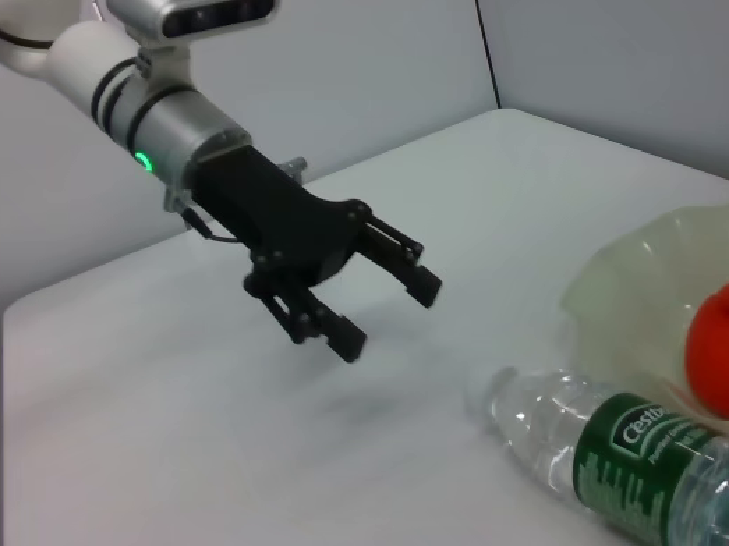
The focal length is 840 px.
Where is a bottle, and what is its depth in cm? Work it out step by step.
Position in the image: (676, 484)
Edges: (605, 518), (654, 404)
Size in the image = sqrt((654 - 605)**2 + (518 - 404)**2) = 124 px
Real size ~ 5.7 cm
Distance = focal length * real size / size in the image = 840 * 5.7 / 124 = 38.6 cm
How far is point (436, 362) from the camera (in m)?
0.58
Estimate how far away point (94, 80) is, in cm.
49.1
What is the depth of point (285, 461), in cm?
52.5
